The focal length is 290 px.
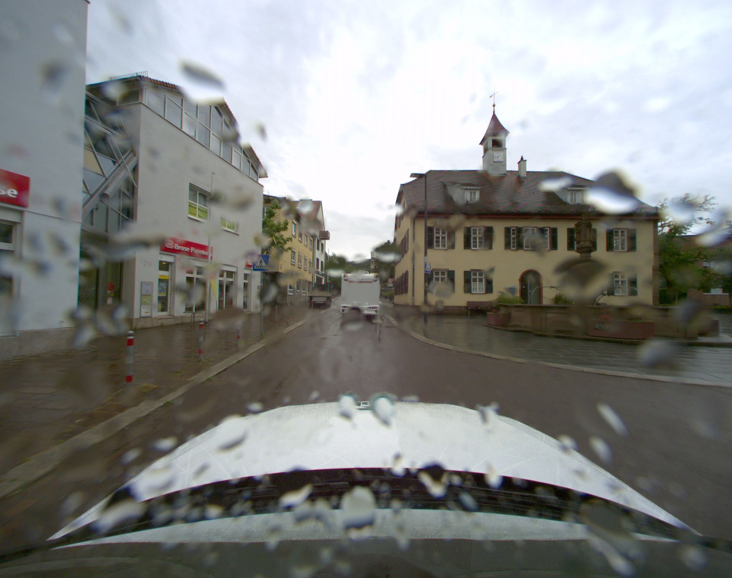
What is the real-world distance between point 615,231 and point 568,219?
3269 millimetres

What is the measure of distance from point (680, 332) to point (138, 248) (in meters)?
18.8

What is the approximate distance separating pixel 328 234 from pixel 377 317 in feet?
110

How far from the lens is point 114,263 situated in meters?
11.3

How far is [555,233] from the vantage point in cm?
2045

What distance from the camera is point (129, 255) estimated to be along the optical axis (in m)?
11.1

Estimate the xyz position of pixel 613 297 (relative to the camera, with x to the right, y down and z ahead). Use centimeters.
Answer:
(1716, 57, 2022)

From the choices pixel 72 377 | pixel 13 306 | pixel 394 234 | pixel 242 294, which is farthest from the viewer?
pixel 394 234

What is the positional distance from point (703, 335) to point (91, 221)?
1964 cm

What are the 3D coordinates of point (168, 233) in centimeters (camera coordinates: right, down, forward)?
(-845, -232, 1236)

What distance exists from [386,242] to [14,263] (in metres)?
34.3

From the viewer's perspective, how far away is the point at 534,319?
34.9ft

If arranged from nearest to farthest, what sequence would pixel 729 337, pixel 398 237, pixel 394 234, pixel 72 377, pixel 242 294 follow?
pixel 72 377 → pixel 729 337 → pixel 242 294 → pixel 398 237 → pixel 394 234

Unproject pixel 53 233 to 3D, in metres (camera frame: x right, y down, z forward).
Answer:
(-7.32, -1.28, 6.75)

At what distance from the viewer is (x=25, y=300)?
6318 millimetres

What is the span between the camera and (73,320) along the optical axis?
23.3ft

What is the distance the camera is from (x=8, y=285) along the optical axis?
632 cm

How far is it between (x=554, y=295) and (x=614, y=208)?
7.29 metres

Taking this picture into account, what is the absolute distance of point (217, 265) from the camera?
15.2 m

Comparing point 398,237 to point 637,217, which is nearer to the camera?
point 637,217

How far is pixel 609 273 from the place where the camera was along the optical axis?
2026 centimetres

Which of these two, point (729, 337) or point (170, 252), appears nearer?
point (729, 337)

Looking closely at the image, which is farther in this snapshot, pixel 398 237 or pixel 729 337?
pixel 398 237
